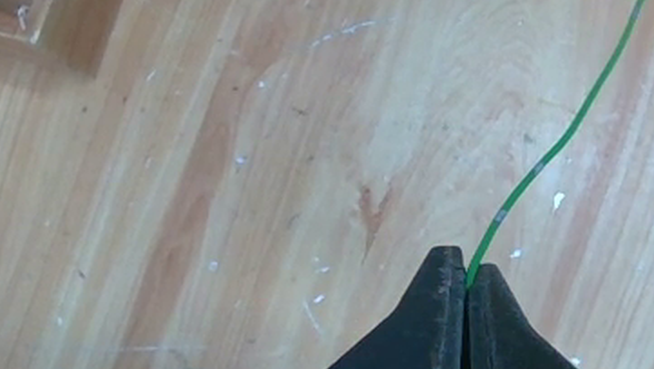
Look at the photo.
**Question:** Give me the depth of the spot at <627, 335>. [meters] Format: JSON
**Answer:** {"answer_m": 0.281}

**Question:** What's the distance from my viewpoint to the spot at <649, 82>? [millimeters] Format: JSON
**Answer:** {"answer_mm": 290}

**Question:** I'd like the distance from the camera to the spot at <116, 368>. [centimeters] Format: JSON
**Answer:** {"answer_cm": 29.7}

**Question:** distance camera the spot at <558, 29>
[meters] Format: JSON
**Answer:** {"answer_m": 0.295}

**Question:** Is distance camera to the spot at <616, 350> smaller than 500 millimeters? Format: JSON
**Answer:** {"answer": true}

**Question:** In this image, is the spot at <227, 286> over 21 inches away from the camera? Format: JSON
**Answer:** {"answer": false}

